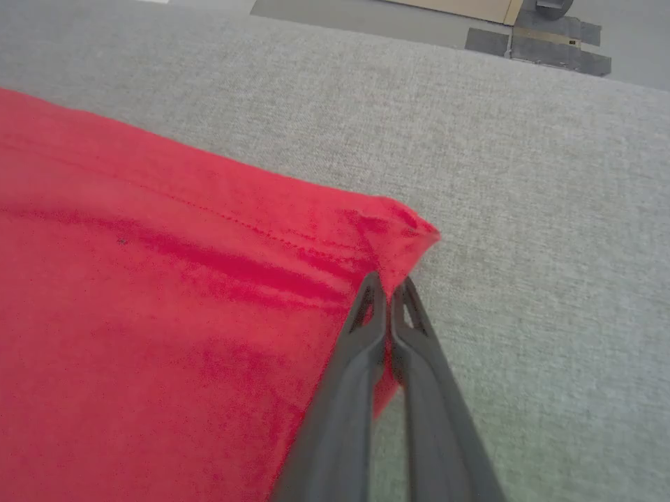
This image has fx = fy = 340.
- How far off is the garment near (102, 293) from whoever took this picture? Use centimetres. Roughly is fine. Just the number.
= 14
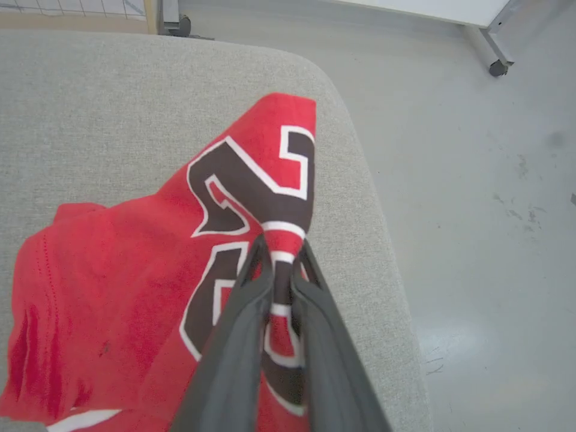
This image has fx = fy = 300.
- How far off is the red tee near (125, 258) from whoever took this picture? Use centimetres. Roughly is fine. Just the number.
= 18
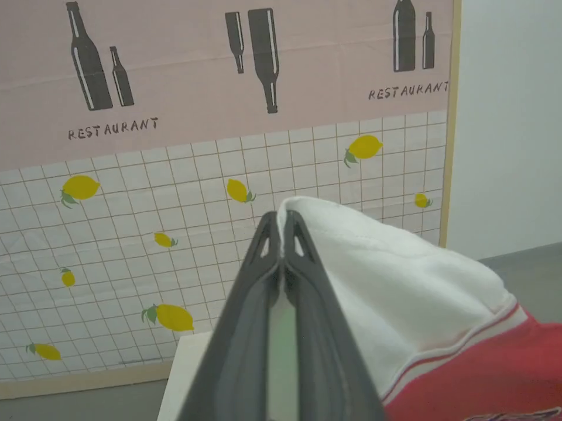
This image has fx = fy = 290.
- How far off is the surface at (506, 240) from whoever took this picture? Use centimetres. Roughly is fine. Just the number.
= 96
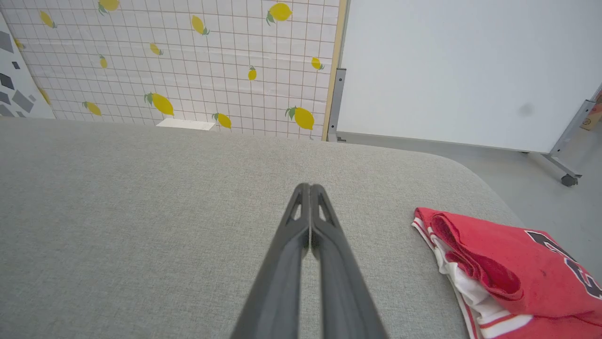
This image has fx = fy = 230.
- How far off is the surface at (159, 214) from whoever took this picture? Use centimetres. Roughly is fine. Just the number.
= 27
